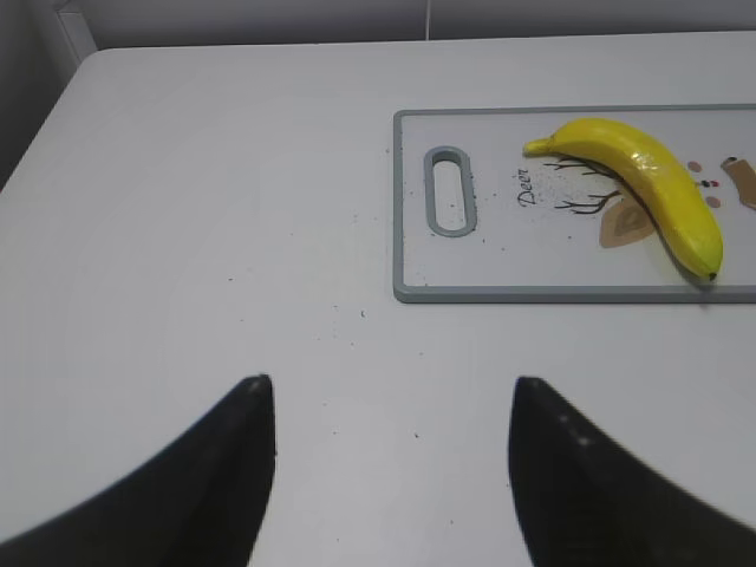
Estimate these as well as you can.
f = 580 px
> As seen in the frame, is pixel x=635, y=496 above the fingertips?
no
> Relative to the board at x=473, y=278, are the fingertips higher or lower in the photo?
lower
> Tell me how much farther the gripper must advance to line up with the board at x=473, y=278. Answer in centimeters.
29.4
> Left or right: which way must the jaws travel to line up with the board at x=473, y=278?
right
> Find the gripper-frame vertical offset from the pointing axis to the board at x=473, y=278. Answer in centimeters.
8.5 down
